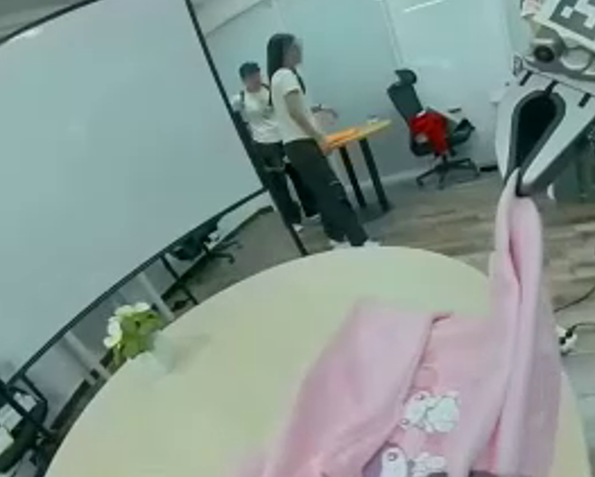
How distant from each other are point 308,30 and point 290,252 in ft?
7.427

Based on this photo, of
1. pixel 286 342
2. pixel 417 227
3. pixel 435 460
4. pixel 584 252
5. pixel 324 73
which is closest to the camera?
pixel 435 460

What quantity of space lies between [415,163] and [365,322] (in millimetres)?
3342

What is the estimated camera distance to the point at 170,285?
3.612 metres

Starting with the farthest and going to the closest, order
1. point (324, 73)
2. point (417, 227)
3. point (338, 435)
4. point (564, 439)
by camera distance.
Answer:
point (324, 73)
point (417, 227)
point (338, 435)
point (564, 439)

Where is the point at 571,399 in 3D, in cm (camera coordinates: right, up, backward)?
(24.7, -14.8, -22.1)

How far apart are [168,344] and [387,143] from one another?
331.3 centimetres

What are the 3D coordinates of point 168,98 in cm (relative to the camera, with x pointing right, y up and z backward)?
(-47.1, 49.1, -128.1)

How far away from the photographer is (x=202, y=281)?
363.6 centimetres

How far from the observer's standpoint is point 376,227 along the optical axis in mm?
2857

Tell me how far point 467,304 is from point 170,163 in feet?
3.868

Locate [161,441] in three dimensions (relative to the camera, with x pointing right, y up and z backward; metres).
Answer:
(-0.236, -0.298, -0.506)

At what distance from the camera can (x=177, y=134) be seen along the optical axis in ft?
4.310

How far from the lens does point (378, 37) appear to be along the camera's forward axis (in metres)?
3.188

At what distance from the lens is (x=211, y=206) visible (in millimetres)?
1398

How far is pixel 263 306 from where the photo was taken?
73.9 cm

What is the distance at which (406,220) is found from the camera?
2699 mm

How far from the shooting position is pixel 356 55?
3.371 m

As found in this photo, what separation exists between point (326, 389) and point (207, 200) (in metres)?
1.105

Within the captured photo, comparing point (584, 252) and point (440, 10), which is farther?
point (440, 10)

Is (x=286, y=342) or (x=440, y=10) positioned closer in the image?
(x=286, y=342)

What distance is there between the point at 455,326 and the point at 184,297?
11.043 ft
